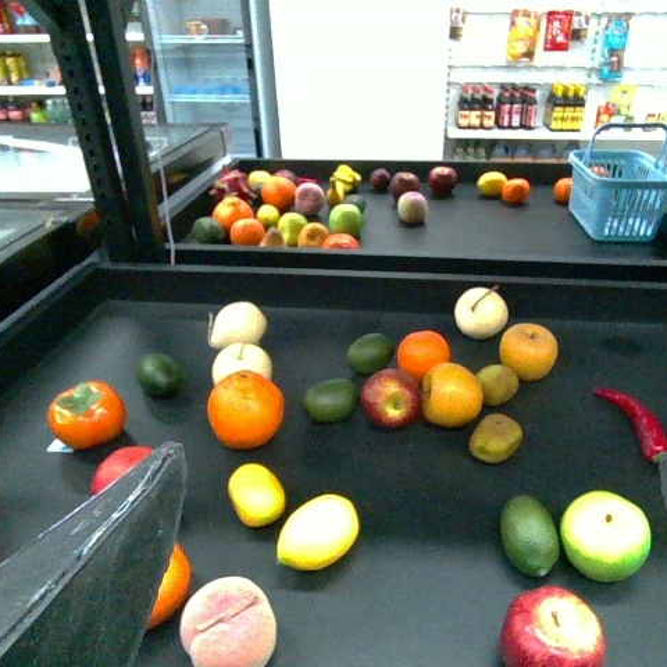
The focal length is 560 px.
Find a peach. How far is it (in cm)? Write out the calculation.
Position in the image: (229, 620)
Opposite edges: (181, 621), (275, 621)
Apparent size = 275 - 181 = 94 px
True size: about 7.8 cm
Distance from the camera = focal length * true size / apparent size = 560 * 7.8 / 94 = 46.5 cm
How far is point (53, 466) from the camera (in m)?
0.698
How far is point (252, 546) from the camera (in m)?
0.599
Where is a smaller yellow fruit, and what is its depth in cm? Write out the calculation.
Position in the image: (256, 493)
Opposite edges: (242, 464), (271, 523)
Apparent size = sqrt((271 - 242)^2 + (523 - 464)^2) = 66 px
True size: about 7.6 cm
Distance from the camera = focal length * true size / apparent size = 560 * 7.6 / 66 = 64.5 cm
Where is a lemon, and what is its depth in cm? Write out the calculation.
Position in the image: (318, 530)
Opposite edges: (286, 566), (350, 502)
Apparent size = sqrt((350 - 286)^2 + (566 - 502)^2) = 91 px
True size: about 9.0 cm
Distance from the camera = focal length * true size / apparent size = 560 * 9.0 / 91 = 55.4 cm
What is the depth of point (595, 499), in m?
0.588
